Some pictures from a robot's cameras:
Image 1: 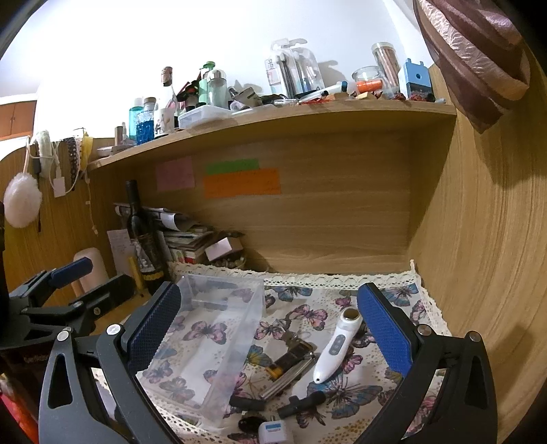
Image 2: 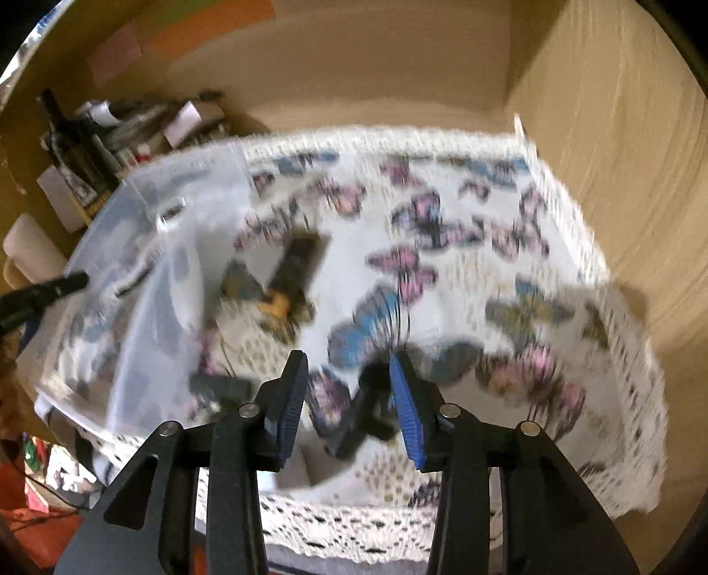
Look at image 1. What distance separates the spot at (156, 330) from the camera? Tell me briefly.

Maybe 75 millimeters.

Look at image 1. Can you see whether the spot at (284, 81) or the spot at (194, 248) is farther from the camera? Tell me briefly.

the spot at (194, 248)

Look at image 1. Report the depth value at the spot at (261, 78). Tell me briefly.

It's about 437 millimeters away.

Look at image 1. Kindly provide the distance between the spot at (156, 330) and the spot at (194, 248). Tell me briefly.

Straight line: 431 millimeters.

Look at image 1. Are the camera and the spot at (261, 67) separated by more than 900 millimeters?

Nope.

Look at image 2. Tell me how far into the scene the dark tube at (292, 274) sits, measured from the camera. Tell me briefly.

Approximately 197 millimeters.

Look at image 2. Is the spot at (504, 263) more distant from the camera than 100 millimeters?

Yep.

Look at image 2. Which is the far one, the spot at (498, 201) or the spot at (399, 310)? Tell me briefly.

It would be the spot at (498, 201).

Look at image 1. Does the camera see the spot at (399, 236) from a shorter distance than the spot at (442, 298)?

Nope.

